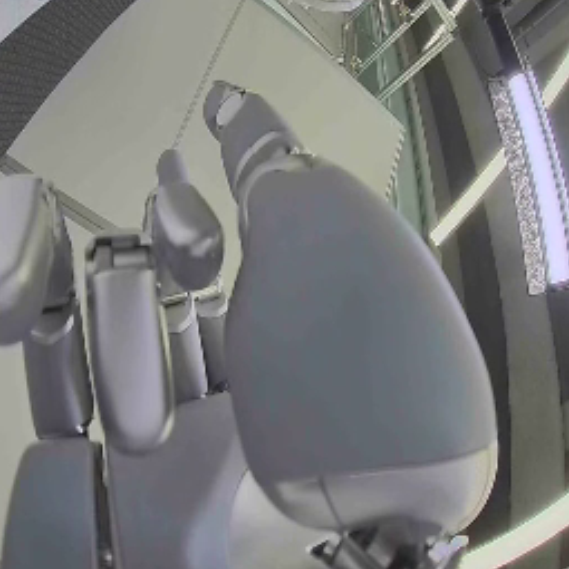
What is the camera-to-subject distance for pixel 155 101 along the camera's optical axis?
1.024 metres

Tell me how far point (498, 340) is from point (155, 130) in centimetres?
268.7

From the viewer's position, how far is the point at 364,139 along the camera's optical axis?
1.320m

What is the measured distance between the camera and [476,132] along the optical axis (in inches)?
91.92

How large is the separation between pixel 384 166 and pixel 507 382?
1871mm

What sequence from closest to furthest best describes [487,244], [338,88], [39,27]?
[39,27]
[338,88]
[487,244]

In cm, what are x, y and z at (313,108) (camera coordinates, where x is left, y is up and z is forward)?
(-13.6, 61.4, 123.5)

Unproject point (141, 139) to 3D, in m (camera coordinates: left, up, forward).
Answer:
(0.546, 0.430, 1.014)

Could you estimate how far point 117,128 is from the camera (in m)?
0.945

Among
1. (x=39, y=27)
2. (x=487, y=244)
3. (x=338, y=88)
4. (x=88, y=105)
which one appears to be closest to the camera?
(x=39, y=27)

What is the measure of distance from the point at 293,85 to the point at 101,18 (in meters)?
0.988

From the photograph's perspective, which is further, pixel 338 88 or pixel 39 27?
pixel 338 88

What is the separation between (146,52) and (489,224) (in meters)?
2.721

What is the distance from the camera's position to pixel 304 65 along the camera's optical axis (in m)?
1.169

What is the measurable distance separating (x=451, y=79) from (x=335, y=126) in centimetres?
218.9

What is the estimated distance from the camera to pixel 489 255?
7.532ft

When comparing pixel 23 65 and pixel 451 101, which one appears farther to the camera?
pixel 451 101

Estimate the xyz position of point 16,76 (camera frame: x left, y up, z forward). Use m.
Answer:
(0.292, 0.167, 0.213)

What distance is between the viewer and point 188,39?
104.6 cm

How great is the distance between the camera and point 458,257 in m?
2.491

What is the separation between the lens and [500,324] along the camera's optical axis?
2.189 meters

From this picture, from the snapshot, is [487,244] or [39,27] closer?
[39,27]

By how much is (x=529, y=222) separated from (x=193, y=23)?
130.5 cm
